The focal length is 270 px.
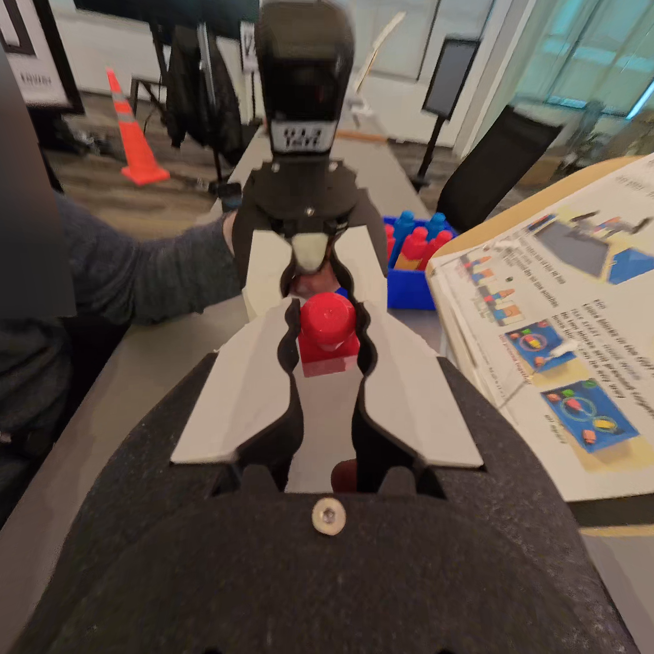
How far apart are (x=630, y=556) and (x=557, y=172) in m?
5.840

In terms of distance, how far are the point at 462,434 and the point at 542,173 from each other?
210.11 inches

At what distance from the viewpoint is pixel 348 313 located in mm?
126

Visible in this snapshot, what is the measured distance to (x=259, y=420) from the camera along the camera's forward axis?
7.0 cm

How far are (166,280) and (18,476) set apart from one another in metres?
0.251

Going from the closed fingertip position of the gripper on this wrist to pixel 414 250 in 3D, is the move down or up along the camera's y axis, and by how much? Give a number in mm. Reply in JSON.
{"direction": "up", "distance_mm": 139}

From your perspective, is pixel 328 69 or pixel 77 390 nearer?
pixel 328 69

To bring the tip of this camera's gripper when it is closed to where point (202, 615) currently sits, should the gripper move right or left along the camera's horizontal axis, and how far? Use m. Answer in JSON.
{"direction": "left", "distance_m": 0.018}

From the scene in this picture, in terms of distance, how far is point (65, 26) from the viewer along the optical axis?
3184mm

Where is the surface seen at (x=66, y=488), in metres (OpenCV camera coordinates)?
(-0.276, 0.171, 0.291)

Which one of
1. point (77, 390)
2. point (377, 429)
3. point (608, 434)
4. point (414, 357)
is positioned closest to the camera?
point (377, 429)

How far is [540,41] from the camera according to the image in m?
3.585

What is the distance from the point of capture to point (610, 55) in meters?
3.725

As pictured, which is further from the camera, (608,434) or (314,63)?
(608,434)

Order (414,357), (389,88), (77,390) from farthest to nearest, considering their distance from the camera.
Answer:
(389,88), (77,390), (414,357)

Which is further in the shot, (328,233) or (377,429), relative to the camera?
(328,233)

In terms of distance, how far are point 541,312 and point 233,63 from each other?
4.364 m

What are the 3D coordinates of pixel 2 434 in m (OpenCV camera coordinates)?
(-0.310, 0.102, 0.262)

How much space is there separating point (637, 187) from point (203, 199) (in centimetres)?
267.9

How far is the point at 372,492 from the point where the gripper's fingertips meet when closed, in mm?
257

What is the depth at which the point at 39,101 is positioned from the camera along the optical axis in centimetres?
53.5

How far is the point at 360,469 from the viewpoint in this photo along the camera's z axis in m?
0.320

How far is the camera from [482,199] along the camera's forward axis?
1150 mm

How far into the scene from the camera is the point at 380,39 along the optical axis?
1743mm

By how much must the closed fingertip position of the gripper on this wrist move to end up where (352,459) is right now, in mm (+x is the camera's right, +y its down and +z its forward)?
(32, 179, 204)

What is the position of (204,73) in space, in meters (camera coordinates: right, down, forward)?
(-0.661, -1.373, 1.486)

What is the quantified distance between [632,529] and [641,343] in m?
0.123
